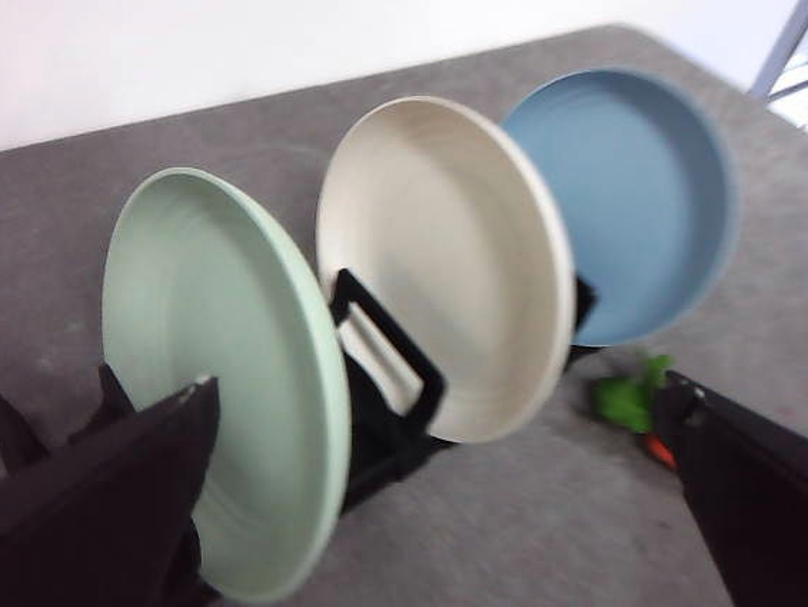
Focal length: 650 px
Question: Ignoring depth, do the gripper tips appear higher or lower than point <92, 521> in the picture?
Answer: higher

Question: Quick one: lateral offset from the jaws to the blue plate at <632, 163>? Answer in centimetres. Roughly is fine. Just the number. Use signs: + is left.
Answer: -14

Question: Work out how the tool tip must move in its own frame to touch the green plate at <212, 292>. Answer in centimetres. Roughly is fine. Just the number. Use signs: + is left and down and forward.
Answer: [12, 6, 19]

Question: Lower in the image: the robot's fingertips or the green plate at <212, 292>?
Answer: the robot's fingertips

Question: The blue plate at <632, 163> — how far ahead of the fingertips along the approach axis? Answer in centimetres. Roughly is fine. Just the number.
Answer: 35

